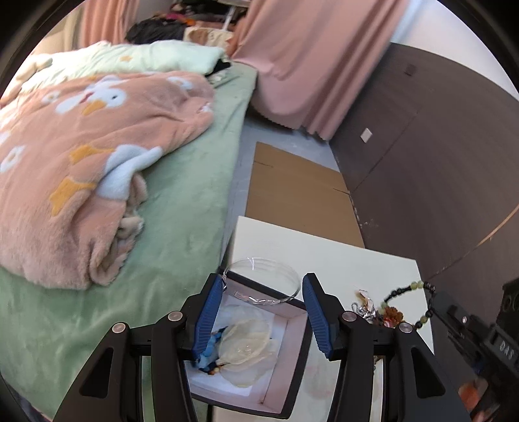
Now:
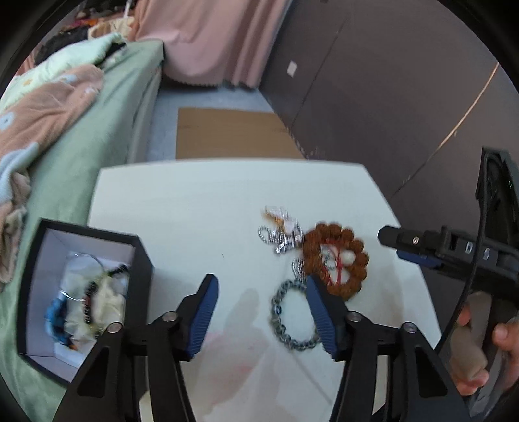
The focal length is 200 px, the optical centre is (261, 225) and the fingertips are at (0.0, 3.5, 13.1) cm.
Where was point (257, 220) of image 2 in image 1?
[350, 297]
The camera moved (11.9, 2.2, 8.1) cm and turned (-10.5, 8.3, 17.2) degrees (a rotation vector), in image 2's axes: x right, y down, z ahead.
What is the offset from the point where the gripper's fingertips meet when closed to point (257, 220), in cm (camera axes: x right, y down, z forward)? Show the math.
Match in image 1: (350, 297)
Lens distortion: too large to triangulate
Estimated depth ≈ 21.4 cm
Right of the camera = (x - centre x) * depth / focal length = (257 - 261) * 21.4 / 200 = -0.4 cm
Down from the camera = (y - centre y) * depth / focal length = (220 - 225) * 21.4 / 200 = -0.5 cm
Offset = (right, down, depth) - fingertips = (-0.4, -0.5, 21.4) - (0.0, 3.5, 13.1) = (-0.4, -4.0, 8.3) cm
Would the fingertips close on that exact spot? no
